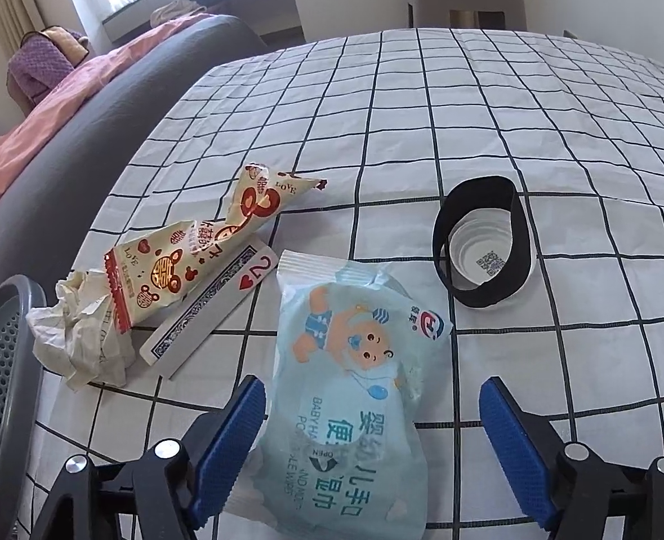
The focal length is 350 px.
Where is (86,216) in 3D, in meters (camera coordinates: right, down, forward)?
(-0.411, -0.094, 0.464)

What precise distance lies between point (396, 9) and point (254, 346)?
1900 millimetres

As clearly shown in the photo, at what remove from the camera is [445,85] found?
0.264 metres

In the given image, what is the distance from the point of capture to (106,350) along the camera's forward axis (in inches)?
5.77

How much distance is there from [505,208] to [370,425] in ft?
0.415

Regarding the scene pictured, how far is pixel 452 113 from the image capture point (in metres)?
0.233

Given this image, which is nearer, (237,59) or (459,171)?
(459,171)

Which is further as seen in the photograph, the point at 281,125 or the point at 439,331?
the point at 281,125

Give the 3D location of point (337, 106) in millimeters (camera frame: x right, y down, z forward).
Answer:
(2, -140, 273)

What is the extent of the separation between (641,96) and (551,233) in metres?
0.283

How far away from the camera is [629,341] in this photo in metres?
0.108

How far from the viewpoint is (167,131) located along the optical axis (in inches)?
12.30

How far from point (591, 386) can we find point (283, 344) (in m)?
0.121

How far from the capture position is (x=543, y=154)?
7.25 inches

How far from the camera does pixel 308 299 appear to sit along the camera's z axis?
0.118 m

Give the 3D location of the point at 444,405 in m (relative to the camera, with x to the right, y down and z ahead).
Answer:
(0.042, 0.051, 0.119)

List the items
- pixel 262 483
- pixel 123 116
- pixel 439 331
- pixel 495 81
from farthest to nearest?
pixel 123 116 → pixel 495 81 → pixel 439 331 → pixel 262 483

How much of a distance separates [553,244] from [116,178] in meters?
0.650

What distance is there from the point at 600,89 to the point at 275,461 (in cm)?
39.9

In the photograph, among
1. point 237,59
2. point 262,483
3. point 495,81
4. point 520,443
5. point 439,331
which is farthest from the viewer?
point 237,59

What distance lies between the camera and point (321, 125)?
0.844 feet

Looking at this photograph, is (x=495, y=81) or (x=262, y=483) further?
(x=495, y=81)

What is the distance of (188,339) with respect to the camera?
0.515 ft
